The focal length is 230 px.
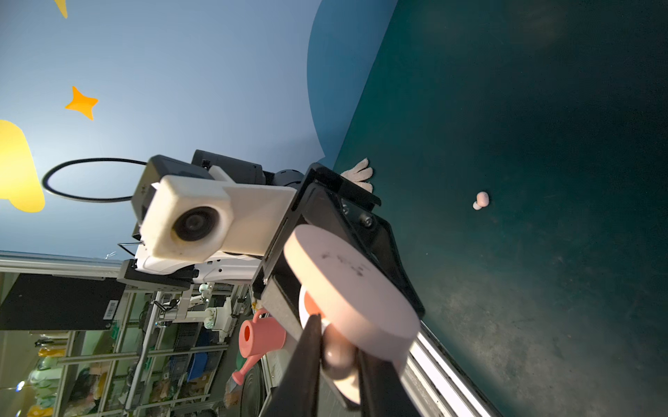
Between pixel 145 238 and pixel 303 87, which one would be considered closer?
pixel 145 238

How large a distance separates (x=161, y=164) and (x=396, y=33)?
0.734 metres

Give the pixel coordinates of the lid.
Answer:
(347,288)

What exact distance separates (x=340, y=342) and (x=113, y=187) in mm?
769

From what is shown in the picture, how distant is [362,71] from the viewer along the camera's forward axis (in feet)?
2.447

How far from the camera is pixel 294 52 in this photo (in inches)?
26.35

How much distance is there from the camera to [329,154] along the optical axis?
0.804 meters

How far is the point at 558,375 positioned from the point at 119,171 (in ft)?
2.912

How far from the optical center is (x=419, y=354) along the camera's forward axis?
39.1 centimetres

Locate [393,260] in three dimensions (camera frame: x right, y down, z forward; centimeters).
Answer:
(3.3, 3.8, 13.7)

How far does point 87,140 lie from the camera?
0.539 meters

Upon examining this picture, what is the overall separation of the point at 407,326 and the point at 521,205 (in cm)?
34.2

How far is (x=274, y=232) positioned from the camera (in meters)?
0.166

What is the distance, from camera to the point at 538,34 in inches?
14.01

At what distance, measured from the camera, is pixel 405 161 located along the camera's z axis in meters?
0.522

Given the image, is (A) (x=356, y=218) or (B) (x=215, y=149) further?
(B) (x=215, y=149)

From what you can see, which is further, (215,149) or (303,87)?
(303,87)

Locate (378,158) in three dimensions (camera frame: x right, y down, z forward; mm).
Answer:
(106, -77, 602)

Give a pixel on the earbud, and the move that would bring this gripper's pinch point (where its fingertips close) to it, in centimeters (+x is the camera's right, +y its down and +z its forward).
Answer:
(336, 355), offset (0.1, 0.0, -1.9)
